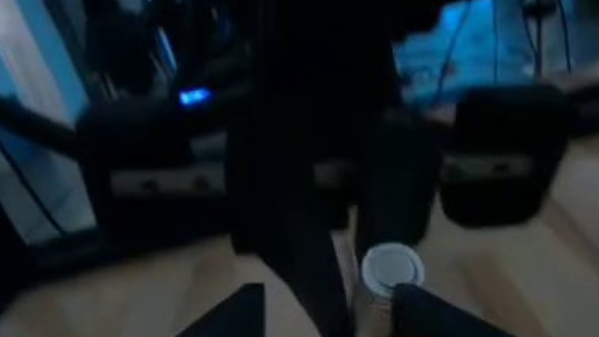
Q1. I'd like to know which is nearer the camera: the surface at [539, 261] or the surface at [528, 172].
A1. the surface at [528, 172]

Q2. I'd like to know which is nearer the camera: the surface at [64, 148] or the surface at [577, 275].
A2. the surface at [577, 275]

Q3. I'd like to know which is nearer the camera: the surface at [72, 326] or the surface at [452, 336].
A3. the surface at [452, 336]

Q4. Would you say the surface at [472, 224] sits under 100mm away from the camera? True or false?
A4. false

